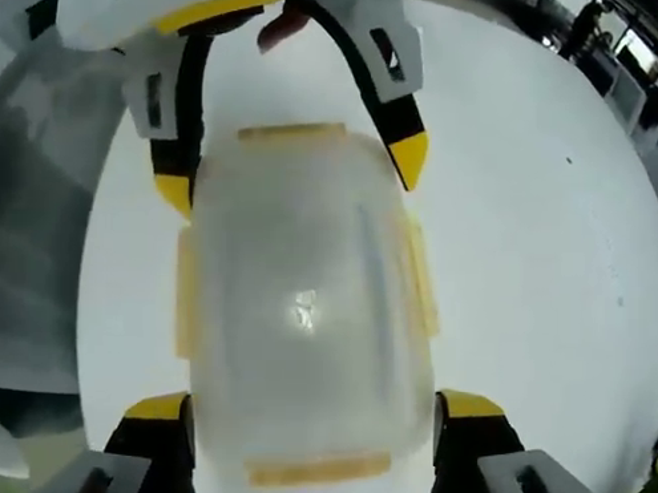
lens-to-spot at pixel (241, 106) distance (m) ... 0.248
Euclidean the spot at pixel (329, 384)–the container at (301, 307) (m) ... 0.040
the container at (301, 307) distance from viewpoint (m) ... 0.134
